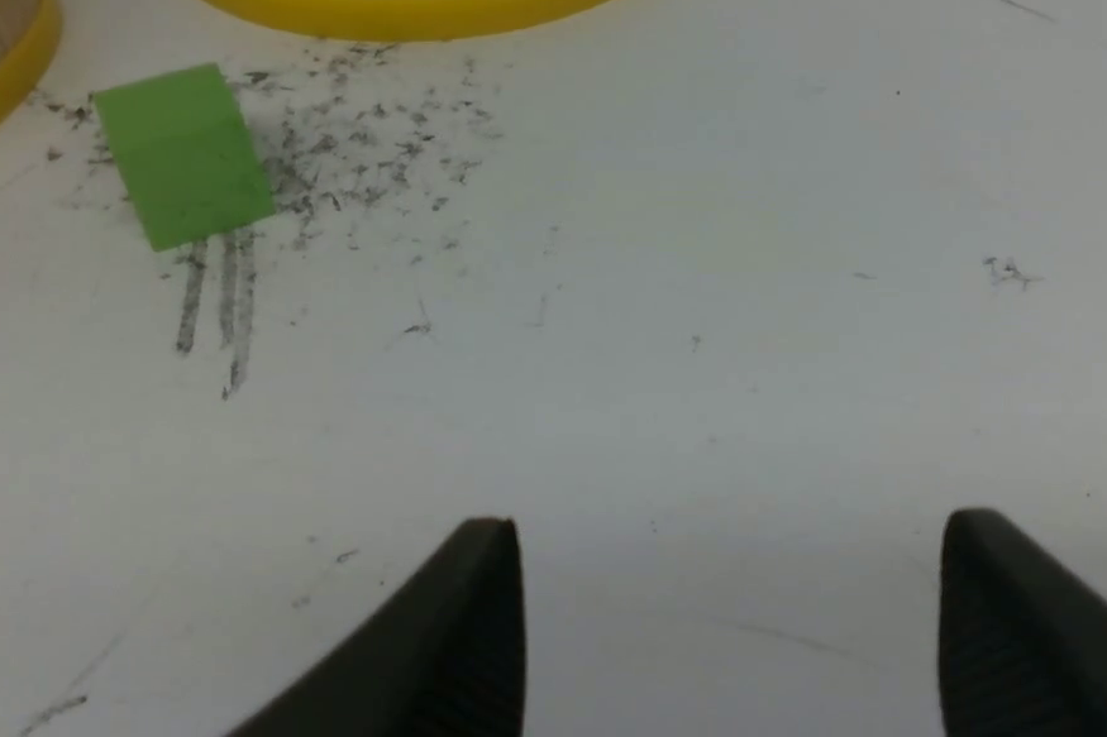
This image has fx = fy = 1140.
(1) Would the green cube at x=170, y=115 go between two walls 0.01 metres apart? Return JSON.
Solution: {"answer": false}
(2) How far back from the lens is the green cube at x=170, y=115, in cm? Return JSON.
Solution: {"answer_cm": 31.6}
